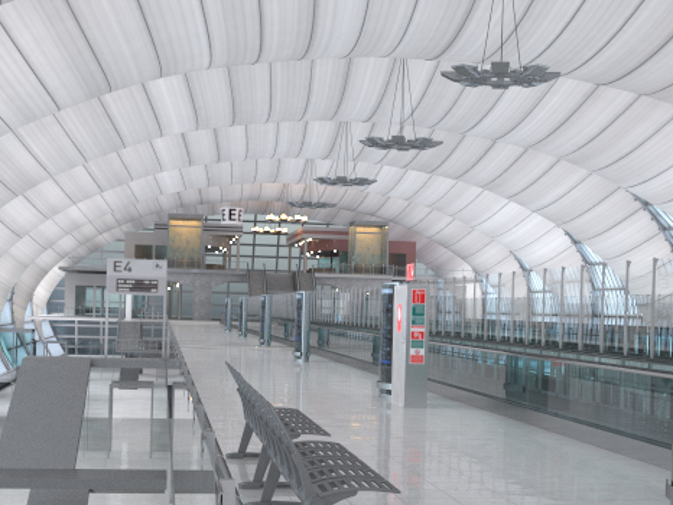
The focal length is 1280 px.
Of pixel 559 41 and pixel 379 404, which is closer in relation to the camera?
pixel 379 404

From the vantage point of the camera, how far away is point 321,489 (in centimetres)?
719

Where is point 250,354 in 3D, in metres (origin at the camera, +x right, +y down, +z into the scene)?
(-2.59, 3.07, 38.51)

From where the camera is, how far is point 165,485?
25.5 m

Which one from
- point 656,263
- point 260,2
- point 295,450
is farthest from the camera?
point 260,2

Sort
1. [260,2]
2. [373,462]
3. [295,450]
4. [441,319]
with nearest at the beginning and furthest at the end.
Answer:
[295,450] → [373,462] → [441,319] → [260,2]

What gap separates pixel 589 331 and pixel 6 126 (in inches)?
1369

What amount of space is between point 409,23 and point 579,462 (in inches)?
1492

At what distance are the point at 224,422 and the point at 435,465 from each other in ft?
14.8

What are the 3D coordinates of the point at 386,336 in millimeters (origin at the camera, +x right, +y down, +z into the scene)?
(806, 1367, 20627)

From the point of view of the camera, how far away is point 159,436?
52949 millimetres

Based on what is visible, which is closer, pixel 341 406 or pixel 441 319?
pixel 341 406

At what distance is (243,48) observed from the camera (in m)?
49.5

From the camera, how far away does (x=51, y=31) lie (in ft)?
146

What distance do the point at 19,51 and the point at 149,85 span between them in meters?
18.3

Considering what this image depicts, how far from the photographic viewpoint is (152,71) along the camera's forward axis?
49.9 meters

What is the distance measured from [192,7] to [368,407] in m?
29.7

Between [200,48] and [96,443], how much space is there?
16.8 metres

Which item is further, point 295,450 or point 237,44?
point 237,44

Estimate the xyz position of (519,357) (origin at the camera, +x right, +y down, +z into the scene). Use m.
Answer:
(2.49, 1.43, 17.41)

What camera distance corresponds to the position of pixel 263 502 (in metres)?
8.88

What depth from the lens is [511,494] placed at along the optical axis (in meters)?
9.99

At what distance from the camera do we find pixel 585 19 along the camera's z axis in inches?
1897
